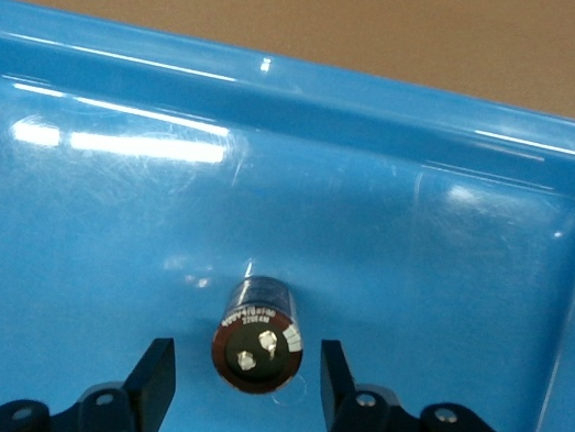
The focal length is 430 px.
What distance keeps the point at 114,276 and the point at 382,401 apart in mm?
125

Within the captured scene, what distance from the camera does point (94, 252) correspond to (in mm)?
183

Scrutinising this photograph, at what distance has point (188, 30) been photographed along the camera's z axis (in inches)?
7.00

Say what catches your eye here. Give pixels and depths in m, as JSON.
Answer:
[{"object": "capacitor", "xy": [258, 334], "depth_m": 0.136}]

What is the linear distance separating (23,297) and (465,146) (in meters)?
0.195

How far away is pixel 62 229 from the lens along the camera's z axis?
0.596ft

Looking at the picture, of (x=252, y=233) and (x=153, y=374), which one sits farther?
(x=252, y=233)

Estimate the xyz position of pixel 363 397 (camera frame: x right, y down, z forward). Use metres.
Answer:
(0.021, 0.050, 0.117)

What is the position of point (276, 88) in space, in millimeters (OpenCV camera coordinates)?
(-4, -45, 149)

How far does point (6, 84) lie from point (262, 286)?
0.138 meters

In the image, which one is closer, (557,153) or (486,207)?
(557,153)

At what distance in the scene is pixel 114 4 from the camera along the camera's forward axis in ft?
0.576

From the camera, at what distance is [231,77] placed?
14.7 cm

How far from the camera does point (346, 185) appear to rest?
0.184 meters

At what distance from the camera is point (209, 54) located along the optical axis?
146 mm

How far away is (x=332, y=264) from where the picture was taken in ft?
0.614

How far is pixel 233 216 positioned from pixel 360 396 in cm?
9.3
